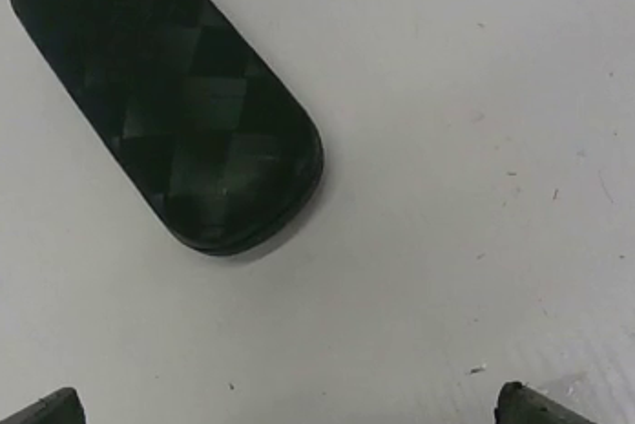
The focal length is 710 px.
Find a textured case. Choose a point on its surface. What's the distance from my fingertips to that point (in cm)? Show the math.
Where the fingertips would meet: at (292, 403), depth: about 14.9 cm
Textured case: at (194, 116), depth: about 22.8 cm
Ahead = object depth - fingertip depth = 22.8 - 14.9 = 7.9 cm
Right of the fingertips: about -3.2 cm
Down from the fingertips: about -8.2 cm
Total distance = sqrt(ahead^2 + right^2 + down^2) = sqrt(7.9^2 + (-3.2)^2 + (-8.2)^2) = 11.8 cm
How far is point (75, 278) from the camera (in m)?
0.269
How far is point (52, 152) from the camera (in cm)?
28.4
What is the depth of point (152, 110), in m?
0.234
